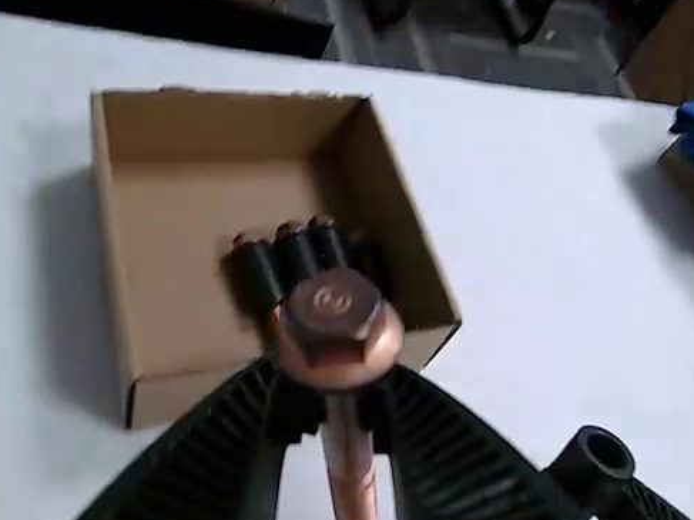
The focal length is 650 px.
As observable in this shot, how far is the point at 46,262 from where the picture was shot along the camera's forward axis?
0.30 meters

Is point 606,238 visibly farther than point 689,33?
No

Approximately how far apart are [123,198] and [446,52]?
1309mm

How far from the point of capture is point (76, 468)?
0.866 ft

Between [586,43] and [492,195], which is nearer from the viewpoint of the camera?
[492,195]

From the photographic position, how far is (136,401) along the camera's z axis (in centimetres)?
25.2

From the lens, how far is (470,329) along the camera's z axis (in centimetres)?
36.1

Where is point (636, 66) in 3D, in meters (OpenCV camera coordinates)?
(0.766, -0.514, 1.697)

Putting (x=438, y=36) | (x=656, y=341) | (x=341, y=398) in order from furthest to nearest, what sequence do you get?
(x=438, y=36)
(x=656, y=341)
(x=341, y=398)

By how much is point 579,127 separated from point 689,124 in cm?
7.5

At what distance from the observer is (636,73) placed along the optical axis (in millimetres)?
1698

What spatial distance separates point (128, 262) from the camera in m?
0.32

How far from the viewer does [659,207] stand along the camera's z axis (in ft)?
1.54

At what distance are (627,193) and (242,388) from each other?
0.42 m

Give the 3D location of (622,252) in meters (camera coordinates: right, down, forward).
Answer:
(0.185, -0.005, 0.432)

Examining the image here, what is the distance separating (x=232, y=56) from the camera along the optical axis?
41.2cm

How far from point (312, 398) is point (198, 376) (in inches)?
5.81
